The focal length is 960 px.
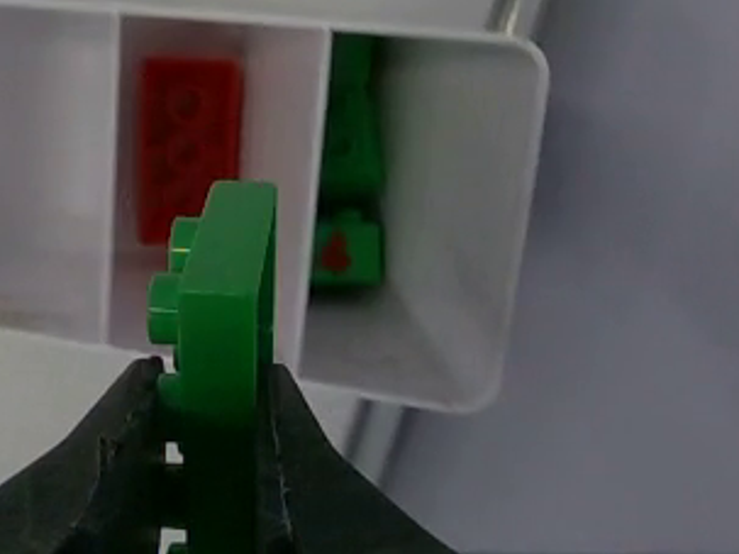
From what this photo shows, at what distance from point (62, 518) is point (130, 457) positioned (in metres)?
0.019

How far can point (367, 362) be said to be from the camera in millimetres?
274

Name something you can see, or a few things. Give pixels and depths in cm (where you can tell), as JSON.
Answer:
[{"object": "red brick", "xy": [186, 145], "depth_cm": 32.1}, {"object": "thin green lego", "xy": [225, 267], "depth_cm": 11.9}, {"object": "white container", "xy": [237, 15]}]

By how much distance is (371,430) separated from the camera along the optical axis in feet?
1.320

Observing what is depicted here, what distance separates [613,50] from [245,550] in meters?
0.281

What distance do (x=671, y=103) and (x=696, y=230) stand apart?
4.4 cm

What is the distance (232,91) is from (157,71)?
1.02 inches

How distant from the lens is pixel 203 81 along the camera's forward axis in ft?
1.034

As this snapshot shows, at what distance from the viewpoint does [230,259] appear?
121mm

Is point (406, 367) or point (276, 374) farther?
point (406, 367)

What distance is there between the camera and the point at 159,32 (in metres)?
0.307

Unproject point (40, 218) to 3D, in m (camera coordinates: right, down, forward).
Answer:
(-0.118, -0.021, 0.331)

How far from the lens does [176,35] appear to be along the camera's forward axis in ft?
1.013

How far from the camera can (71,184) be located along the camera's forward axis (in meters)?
0.331

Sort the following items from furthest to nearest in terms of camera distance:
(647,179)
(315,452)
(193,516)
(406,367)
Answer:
(647,179) → (406,367) → (193,516) → (315,452)

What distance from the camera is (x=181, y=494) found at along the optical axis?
128mm

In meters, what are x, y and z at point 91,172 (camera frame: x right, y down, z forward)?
(-0.099, -0.037, 0.332)

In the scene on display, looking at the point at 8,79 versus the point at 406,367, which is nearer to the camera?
the point at 406,367
